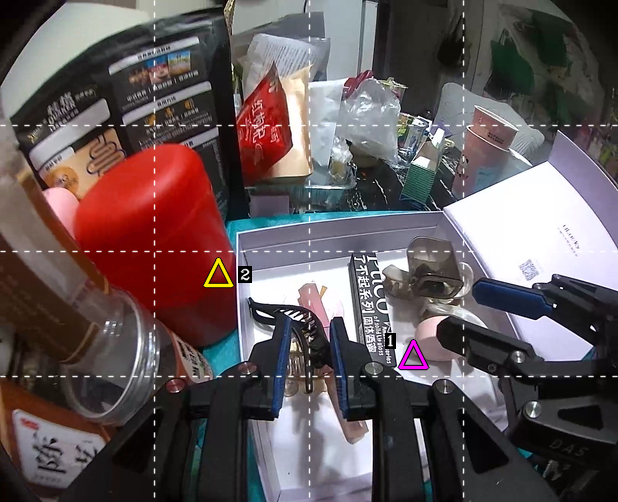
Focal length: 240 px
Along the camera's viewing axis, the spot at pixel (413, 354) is 189mm out.
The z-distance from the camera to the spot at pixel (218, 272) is 161mm.
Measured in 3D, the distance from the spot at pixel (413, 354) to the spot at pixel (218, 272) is 181mm.
